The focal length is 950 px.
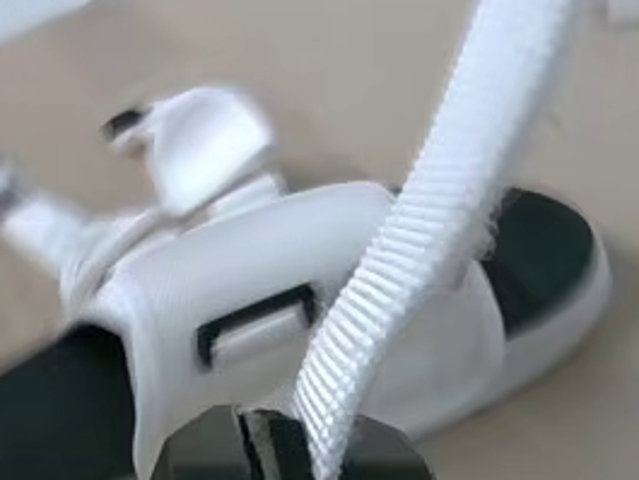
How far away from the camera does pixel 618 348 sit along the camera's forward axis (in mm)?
277

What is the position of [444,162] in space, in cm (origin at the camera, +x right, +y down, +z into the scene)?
(0.9, -0.6, 7.3)

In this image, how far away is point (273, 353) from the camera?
23.1cm

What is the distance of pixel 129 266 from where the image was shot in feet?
0.767

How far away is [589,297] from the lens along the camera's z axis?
275mm

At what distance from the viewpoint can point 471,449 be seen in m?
0.257

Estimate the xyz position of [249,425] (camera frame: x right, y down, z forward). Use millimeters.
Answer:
(-6, 16, 79)

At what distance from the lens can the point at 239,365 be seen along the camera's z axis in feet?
0.745

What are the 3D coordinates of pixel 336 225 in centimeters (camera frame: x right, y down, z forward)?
(0.4, -0.3, 24.4)

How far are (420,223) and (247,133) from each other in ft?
0.882

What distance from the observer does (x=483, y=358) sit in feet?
0.842

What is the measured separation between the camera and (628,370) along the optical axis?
270mm

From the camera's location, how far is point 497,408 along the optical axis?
10.54 inches
